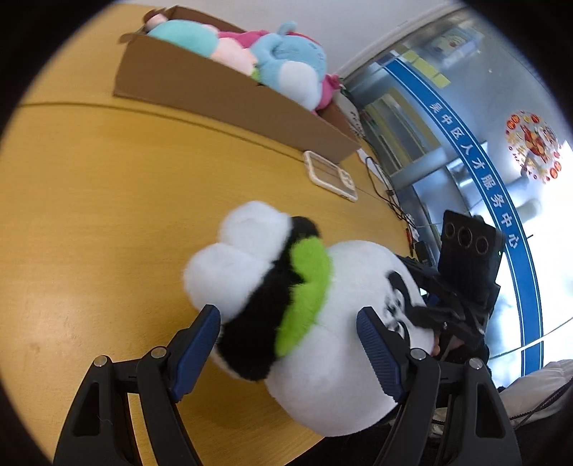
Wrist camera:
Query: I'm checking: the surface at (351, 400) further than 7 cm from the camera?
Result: Yep.
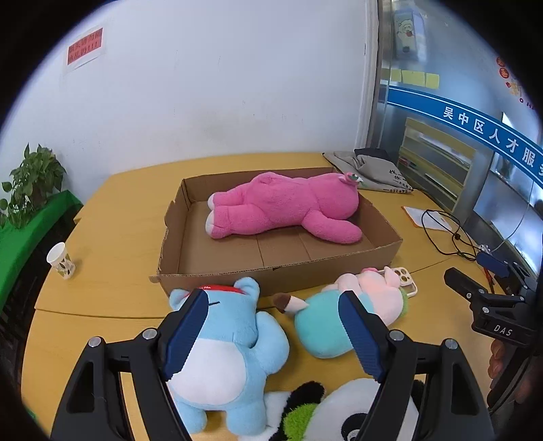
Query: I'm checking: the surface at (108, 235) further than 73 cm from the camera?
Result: Nope.
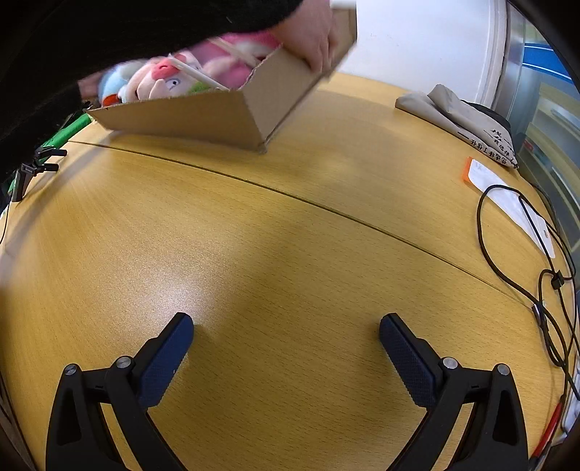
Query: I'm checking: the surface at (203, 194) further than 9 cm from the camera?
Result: Yep.
